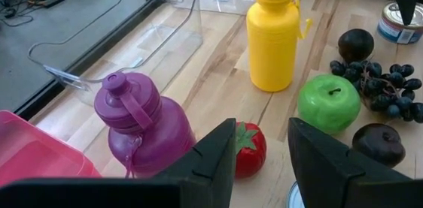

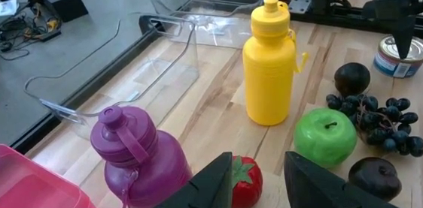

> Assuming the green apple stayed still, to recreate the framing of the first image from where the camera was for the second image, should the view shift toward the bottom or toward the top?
Toward the bottom.
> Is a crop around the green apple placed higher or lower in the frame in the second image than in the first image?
Lower.
